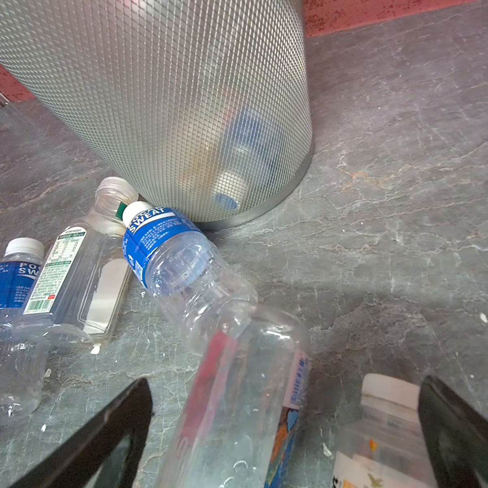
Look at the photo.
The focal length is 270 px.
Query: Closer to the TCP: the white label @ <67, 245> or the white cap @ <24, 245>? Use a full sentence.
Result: The jaws are nearer to one of the white label @ <67, 245> and the white cap @ <24, 245>, namely the white label.
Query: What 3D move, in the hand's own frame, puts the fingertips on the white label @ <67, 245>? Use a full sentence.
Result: The hand-frame displacement from the fingertips to the white label @ <67, 245> is 189 mm left, 29 mm down and 158 mm forward.
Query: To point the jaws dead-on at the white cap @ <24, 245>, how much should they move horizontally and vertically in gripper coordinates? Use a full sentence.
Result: The sideways and vertical offset from the gripper's axis to the white cap @ <24, 245> is 266 mm left and 48 mm down.
